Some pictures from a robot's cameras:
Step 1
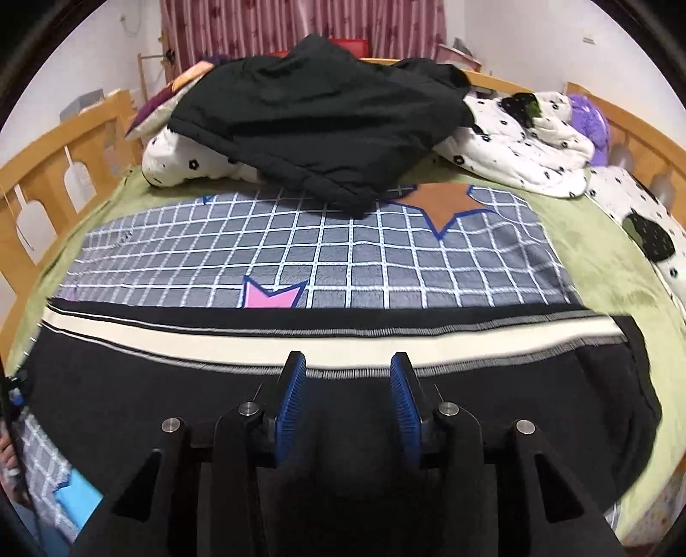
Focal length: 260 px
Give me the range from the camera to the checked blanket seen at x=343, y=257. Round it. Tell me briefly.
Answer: I'd estimate 0.33m.
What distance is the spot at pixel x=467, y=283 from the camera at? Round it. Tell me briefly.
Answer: Looks like 0.30m.
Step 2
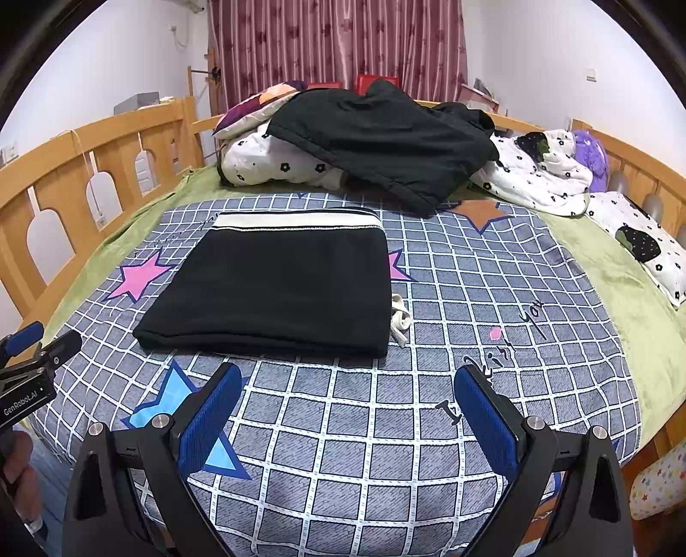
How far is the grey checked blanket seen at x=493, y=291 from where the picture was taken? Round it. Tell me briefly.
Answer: The grey checked blanket seen at x=493, y=291 sits about 0.36m away.
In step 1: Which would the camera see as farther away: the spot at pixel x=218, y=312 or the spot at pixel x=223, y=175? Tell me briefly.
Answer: It would be the spot at pixel x=223, y=175.
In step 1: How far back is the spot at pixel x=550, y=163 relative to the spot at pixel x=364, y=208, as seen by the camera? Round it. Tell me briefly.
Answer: Depth difference is 0.16m.
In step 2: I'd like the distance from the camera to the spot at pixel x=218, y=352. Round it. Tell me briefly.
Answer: Close to 0.28m.
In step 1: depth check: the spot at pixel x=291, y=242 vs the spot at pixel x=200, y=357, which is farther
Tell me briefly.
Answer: The spot at pixel x=291, y=242 is more distant.
